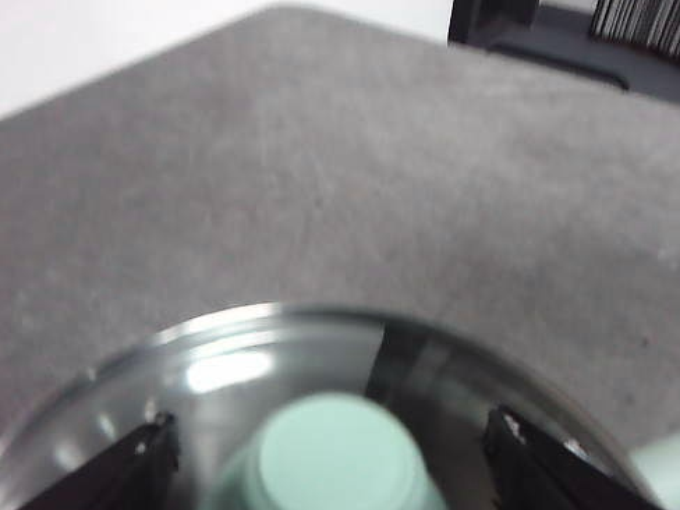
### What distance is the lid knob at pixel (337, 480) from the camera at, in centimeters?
10.2 cm

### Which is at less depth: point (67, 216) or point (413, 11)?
Point (67, 216)

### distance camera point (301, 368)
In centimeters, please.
18.4 cm

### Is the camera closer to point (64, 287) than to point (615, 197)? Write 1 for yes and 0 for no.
1

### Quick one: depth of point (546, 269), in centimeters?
44.4 cm

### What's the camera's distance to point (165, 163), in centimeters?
51.3 cm

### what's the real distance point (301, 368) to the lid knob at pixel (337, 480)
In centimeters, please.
8.3 cm

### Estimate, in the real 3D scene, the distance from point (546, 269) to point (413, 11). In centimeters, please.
89.8 cm

